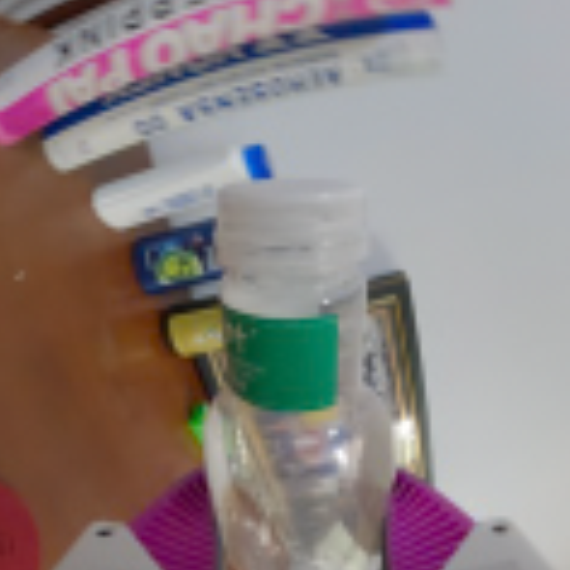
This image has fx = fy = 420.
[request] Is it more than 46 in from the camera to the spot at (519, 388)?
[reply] no
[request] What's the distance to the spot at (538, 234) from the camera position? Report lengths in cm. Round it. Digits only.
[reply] 63
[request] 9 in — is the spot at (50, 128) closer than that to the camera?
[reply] no
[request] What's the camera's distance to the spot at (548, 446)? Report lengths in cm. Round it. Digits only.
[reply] 78
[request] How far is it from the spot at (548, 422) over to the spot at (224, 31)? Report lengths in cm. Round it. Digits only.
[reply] 93
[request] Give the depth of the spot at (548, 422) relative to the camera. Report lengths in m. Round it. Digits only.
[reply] 0.76
